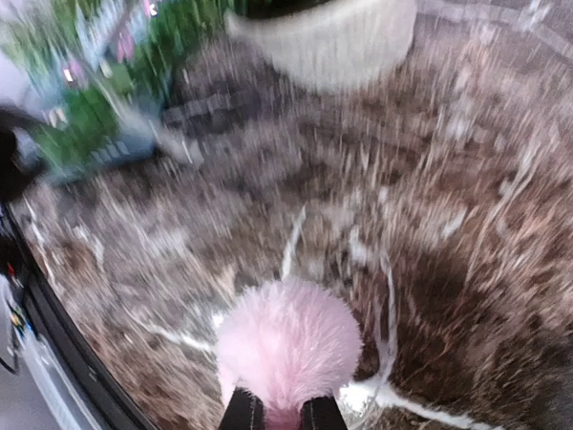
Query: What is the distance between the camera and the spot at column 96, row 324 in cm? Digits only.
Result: 24.1
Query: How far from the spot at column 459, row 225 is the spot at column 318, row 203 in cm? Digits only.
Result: 7.3
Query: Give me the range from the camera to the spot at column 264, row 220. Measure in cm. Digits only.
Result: 18.5
